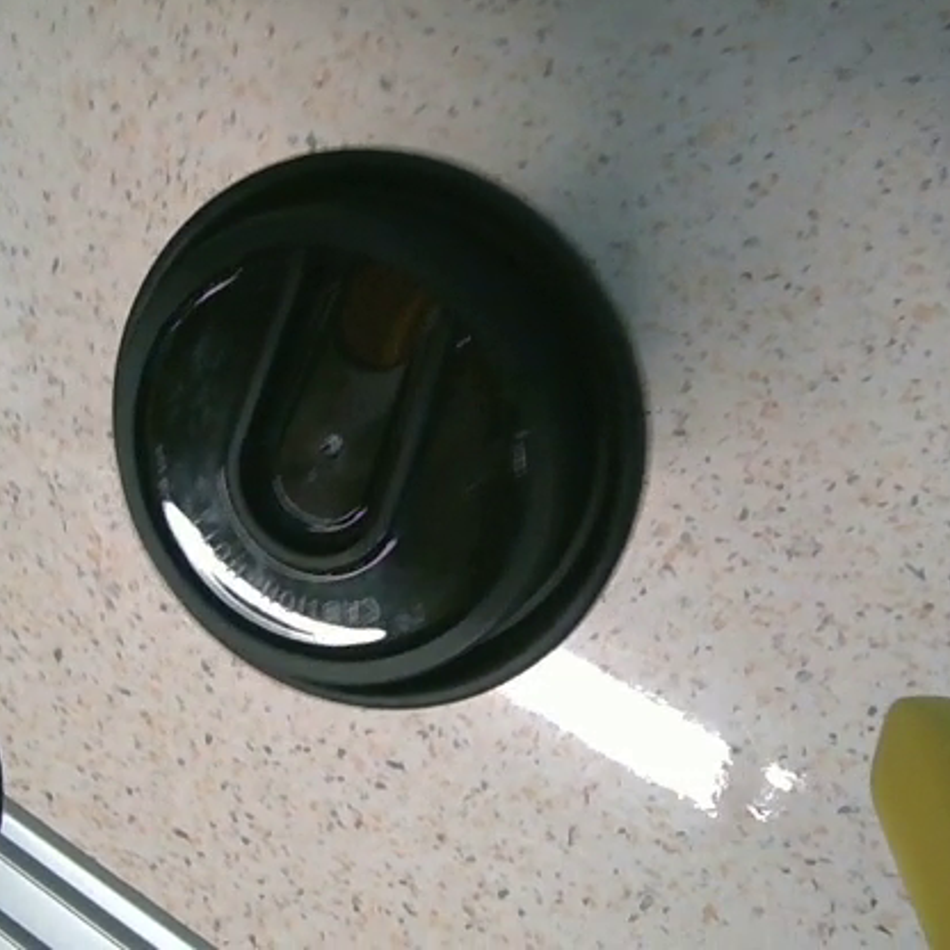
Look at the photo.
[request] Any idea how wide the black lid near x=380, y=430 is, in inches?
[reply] 3.2in
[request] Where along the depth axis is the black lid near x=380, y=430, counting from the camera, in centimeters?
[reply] 12.8cm
